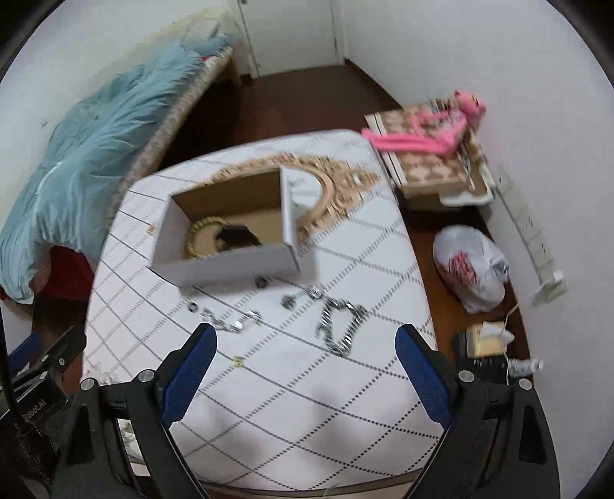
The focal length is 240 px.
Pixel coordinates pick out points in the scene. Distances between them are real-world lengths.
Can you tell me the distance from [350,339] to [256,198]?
0.747 ft

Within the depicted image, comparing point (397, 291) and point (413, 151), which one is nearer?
point (397, 291)

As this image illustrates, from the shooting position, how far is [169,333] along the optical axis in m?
0.274

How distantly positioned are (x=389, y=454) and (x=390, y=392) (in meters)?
0.075

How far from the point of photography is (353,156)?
0.379 metres

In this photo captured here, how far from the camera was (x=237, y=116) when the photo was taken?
1.375 m

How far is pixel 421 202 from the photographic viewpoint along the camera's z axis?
2.266ft

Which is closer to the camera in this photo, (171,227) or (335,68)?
(171,227)

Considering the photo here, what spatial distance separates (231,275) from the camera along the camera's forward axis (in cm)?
28.0

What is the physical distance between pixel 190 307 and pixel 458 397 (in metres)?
0.309

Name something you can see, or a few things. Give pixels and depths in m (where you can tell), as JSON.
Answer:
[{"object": "tabletop", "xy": [307, 384], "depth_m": 0.230}, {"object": "black watch", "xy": [236, 236], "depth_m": 0.306}, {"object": "bead bracelet", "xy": [202, 236]}]

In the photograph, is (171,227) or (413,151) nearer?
(171,227)

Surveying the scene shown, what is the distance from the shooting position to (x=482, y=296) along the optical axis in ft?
1.769

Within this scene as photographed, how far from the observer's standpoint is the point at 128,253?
1.153 ft

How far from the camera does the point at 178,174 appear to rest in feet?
1.416

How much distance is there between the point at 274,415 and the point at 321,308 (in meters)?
0.135

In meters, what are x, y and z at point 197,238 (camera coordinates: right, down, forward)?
(-0.165, -0.035, 0.337)

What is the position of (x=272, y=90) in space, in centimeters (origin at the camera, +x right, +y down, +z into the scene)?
(-26.4, -138.2, 154.4)
